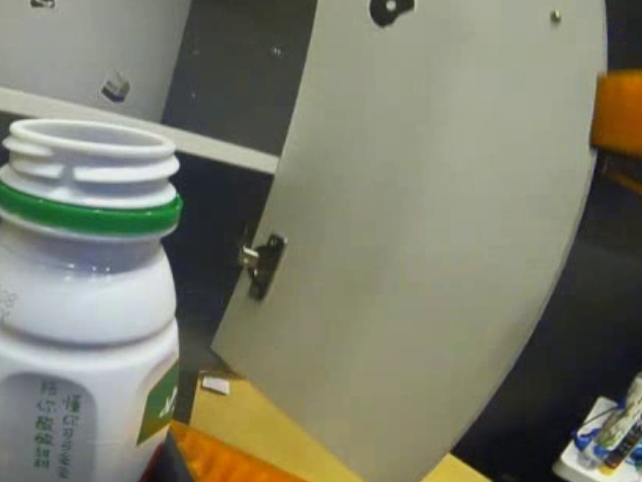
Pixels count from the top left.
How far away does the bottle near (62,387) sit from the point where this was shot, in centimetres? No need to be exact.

approximately 8 cm

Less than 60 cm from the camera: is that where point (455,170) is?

yes

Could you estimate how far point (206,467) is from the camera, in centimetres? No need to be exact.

approximately 11 cm

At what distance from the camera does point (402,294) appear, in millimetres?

approximately 338 mm

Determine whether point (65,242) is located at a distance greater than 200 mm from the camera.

no

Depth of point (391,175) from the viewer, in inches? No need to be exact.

approximately 14 in

